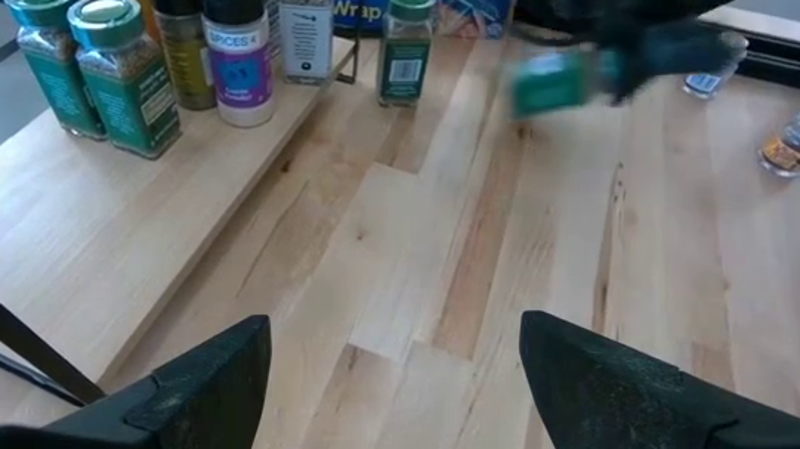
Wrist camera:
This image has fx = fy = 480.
### If the jaws kept going straight ahead, would they pass within 5 cm of the black lid at 229,8?
No.

### Determine the vertical component, in the gripper camera image, of the green lid at 104,16's offset from the gripper's pointing line. No need to be exact.
Up by 9 cm.

### Which way should the end effector shift to line up with the green lid at 104,16, left or right?
Left.

### Distance, please: fingertips to the jar at 121,55. No need to be exact.
29 cm.

